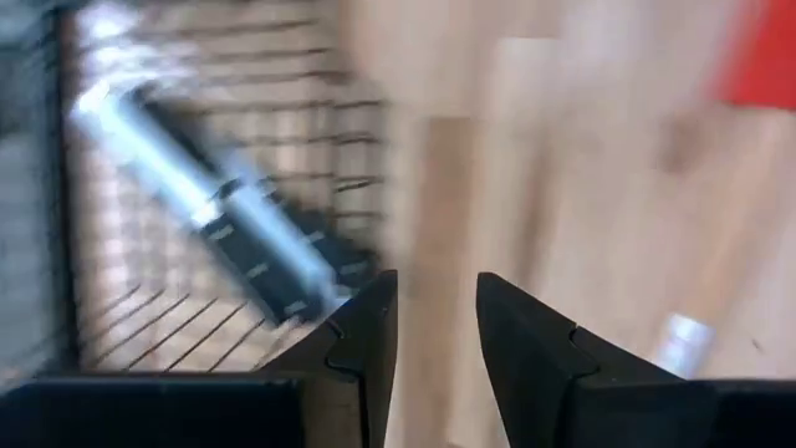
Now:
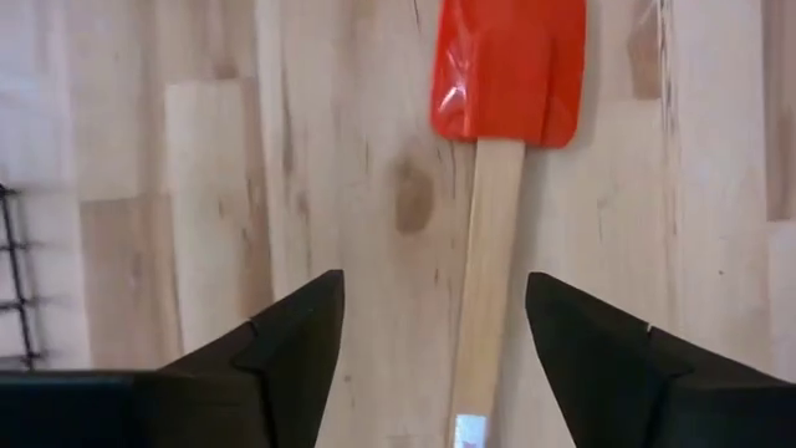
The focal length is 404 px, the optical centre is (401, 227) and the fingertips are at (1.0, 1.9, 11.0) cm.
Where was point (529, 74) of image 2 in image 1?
out of view
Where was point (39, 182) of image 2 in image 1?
[400, 99]
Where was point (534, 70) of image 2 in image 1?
out of view
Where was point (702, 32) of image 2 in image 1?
out of view
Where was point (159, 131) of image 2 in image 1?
[488, 71]
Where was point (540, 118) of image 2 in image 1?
out of view
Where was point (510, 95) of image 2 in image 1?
out of view
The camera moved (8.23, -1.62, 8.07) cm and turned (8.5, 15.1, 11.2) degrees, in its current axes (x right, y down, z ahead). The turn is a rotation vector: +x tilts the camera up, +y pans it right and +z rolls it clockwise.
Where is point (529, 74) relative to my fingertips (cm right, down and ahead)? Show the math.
Same point in image 1: out of view, so can't triangulate
Depth by eye ≈ 16.3 cm
Right of the camera = (x - centre x) * depth / focal length = (529 - 401) * 16.3 / 404 = 5.2 cm
Down from the camera = (y - centre y) * depth / focal length = (74 - 227) * 16.3 / 404 = -6.2 cm
Offset = (right, down, depth) - fingertips = (5.2, -6.2, 16.3) - (1.0, 1.9, 11.0) = (4.2, -8.1, 5.3) cm
Is that point where the fingertips would close? no
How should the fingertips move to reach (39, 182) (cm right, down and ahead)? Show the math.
Same point in image 1: (400, 99)
Lens distortion: small
Without the rotation = (400, 99) rotated by (-8.5, -15.1, -11.2) degrees = (274, 171)
Disparity in x = 274 - 39 = 235 px
Pixels from centre = 274 - 401 = -127 px
Depth = (focal length * move right - pixels from centre * move ahead) / disparity = (404 * 8.23 - (-127) * 8.07) / 235 = (3324.92 - (-1024.89)) / 235 = 4349.81 / 235 = 18.5 cm
Right of the camera ≈ -16.8 cm
Down from the camera ≈ -2.1 cm
Offset = (right, down, depth) - fingertips = (-16.8, -2.1, 18.5) - (1.0, 1.9, 11.0) = (-17.8, -4.0, 7.5) cm
Is that point where the fingertips would close? no
